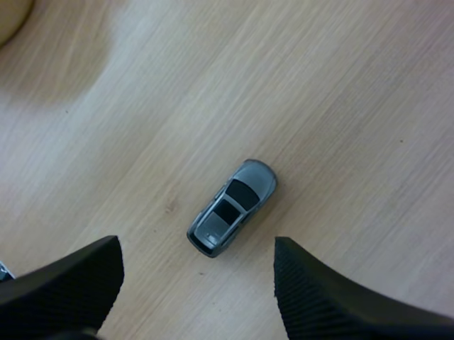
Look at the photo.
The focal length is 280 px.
The breadth of the small grey car is about 0.9 inches.
End to end, the small grey car spans about 2.6 inches.
From the look of it, the counter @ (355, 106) is 6.9 inches from the camera.
